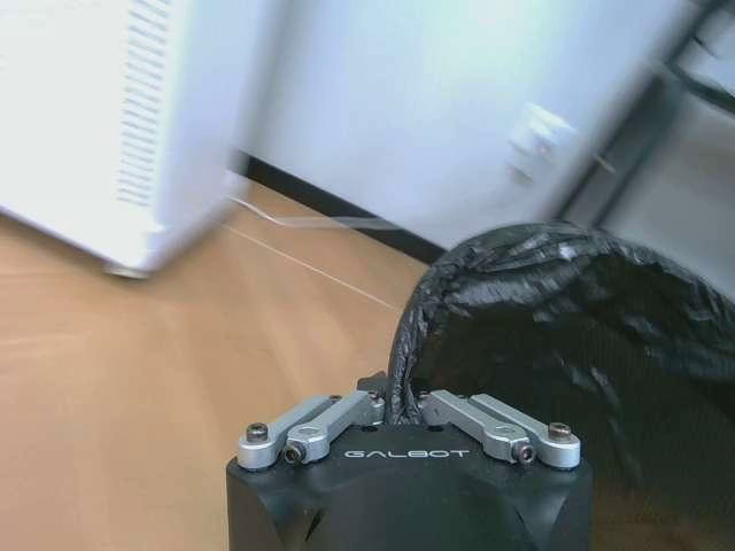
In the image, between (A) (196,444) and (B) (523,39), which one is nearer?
(A) (196,444)

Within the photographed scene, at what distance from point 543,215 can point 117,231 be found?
32.96 inches

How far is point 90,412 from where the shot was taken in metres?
0.545

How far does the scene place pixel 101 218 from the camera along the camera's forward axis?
0.638 m

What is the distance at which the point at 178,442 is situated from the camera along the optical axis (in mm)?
559

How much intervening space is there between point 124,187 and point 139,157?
0.053 metres

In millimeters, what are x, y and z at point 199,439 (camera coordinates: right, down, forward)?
(-217, 200, 573)

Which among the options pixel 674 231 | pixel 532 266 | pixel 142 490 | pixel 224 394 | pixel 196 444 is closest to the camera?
pixel 532 266

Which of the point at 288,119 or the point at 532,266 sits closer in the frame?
the point at 532,266

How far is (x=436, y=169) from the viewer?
1.015 m

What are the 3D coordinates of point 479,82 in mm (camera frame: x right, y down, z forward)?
(222, -405, 906)

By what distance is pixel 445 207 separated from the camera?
1056 mm

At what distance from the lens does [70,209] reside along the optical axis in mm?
643

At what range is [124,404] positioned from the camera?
1.872 feet

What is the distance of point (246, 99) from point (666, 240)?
90.8 centimetres

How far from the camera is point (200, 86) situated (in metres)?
0.597

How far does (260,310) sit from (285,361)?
11.7 cm
